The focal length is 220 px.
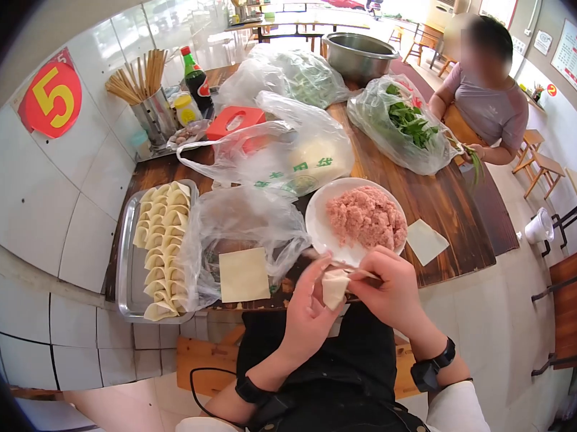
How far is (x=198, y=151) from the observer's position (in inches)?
21.31

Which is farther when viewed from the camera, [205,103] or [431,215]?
[205,103]

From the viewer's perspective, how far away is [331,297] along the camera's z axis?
266mm

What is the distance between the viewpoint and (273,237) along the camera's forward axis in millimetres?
392

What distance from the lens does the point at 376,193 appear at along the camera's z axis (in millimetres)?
391

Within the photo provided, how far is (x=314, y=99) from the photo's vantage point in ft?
1.875

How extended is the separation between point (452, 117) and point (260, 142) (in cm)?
88.6

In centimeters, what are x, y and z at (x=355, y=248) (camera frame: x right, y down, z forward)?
(12.7, 6.1, 40.3)

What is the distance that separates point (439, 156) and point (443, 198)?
12.1 cm

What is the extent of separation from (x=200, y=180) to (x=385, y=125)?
1.513 ft

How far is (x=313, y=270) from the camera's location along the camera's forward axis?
0.284 meters

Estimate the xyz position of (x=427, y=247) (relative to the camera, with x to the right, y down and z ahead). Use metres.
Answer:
(0.291, 0.065, 0.395)

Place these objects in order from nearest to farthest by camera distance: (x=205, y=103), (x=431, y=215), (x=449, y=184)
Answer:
(x=431, y=215) → (x=449, y=184) → (x=205, y=103)

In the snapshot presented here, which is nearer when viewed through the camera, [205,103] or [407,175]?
[407,175]

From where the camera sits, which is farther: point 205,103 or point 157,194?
point 205,103

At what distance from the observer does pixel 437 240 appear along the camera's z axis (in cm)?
39.8

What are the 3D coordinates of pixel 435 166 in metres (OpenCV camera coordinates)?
(0.368, -0.127, 0.458)

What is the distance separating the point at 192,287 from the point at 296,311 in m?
0.160

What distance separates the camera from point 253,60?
0.479 m

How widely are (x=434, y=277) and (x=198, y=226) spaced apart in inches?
18.26

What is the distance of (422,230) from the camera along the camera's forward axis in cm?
41.3

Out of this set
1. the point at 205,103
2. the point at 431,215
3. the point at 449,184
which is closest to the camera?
the point at 431,215

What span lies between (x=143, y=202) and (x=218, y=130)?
242 millimetres
